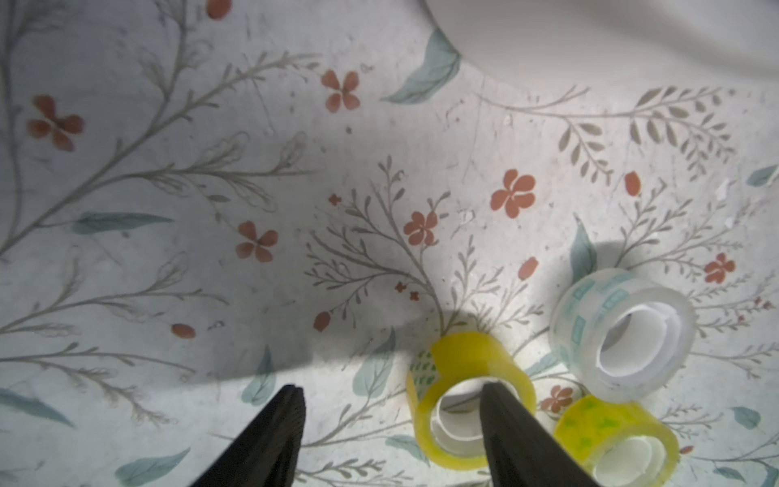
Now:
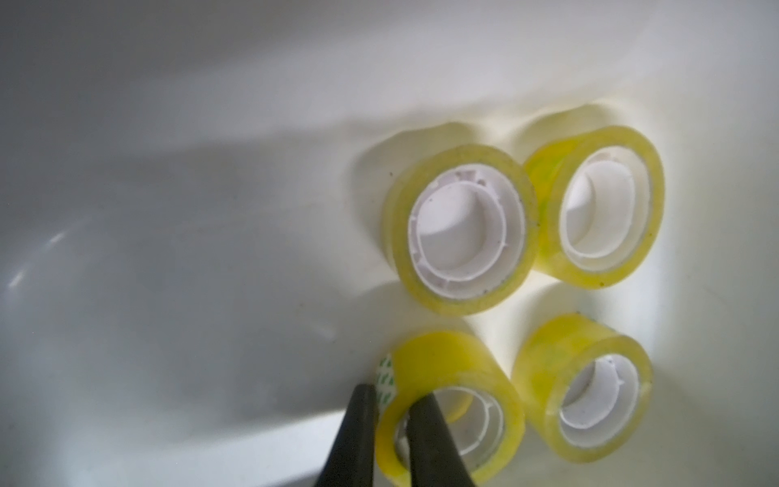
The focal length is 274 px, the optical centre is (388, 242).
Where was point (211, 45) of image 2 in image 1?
out of view
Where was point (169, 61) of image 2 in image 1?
out of view
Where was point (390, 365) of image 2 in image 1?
moved
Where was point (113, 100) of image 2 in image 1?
out of view
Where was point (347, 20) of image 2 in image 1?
out of view
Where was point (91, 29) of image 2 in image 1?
out of view
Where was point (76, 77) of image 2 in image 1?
out of view
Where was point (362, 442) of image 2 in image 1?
on the gripper
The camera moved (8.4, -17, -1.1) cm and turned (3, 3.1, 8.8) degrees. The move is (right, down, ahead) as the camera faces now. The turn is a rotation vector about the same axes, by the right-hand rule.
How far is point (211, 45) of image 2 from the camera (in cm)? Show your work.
Same point in image 1: out of view, so can't triangulate
Depth ≈ 7.1 cm
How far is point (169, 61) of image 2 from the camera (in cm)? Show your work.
Same point in image 1: out of view, so can't triangulate
Depth ≈ 7.0 cm
